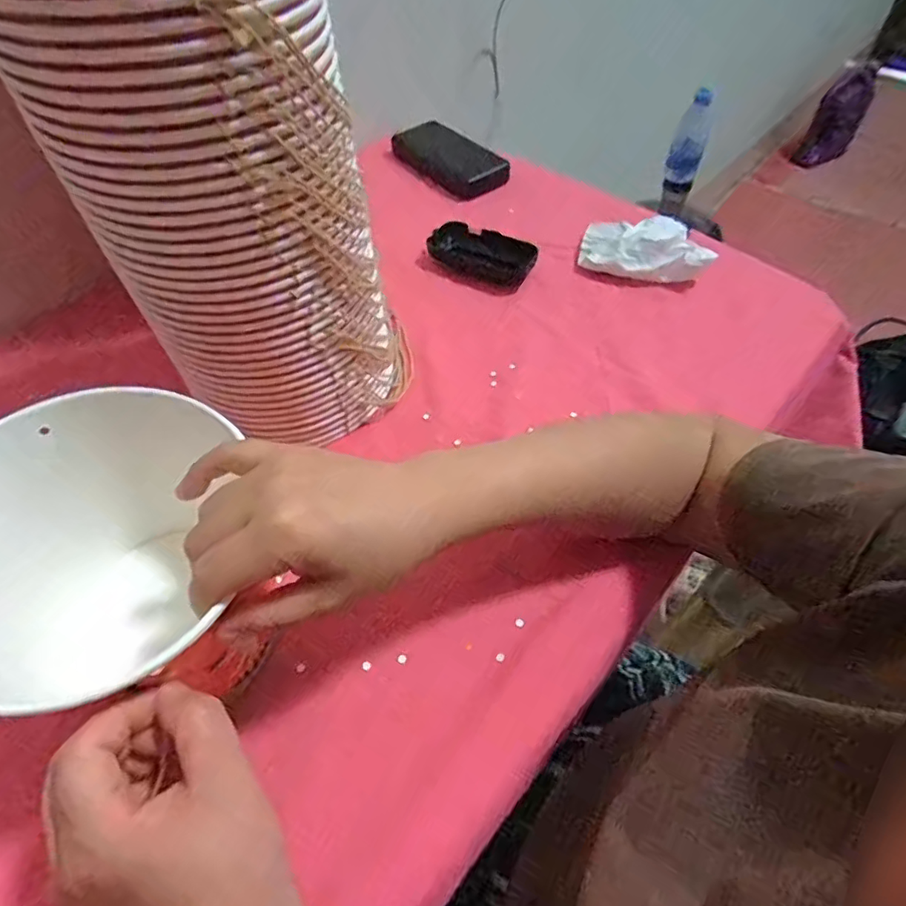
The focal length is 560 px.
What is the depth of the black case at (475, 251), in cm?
57.1
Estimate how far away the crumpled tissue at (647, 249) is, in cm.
56.5
